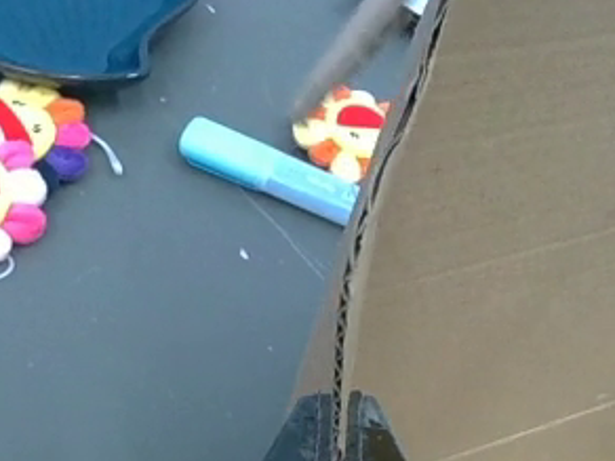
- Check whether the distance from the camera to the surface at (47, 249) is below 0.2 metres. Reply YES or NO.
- NO.
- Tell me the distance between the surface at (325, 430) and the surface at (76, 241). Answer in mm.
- Approx. 261 millimetres.
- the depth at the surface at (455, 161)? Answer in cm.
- Approx. 17.2 centimetres.
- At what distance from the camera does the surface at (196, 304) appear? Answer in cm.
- Approx. 35.2 centimetres.
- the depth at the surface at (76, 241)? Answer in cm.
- Approx. 36.1 centimetres.
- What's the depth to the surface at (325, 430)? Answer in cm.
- Approx. 12.2 centimetres.
